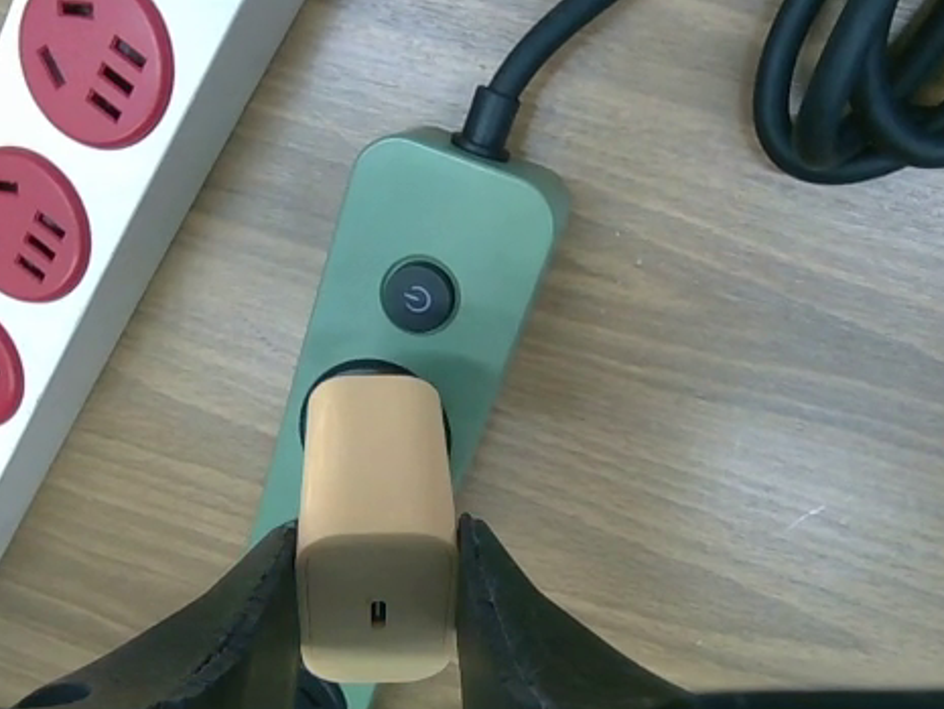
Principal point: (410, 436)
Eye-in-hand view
Along the camera axes (x right, y down, z forward), how far is the matte green power strip from the camera in each direction? Give signed values in centimetres.
[0.8, -4.7, 16.5]
What would the coordinates of the tan plug be in the camera's reference frame (x right, y down, z forward), in centimetres?
[-0.5, 1.3, 12.8]
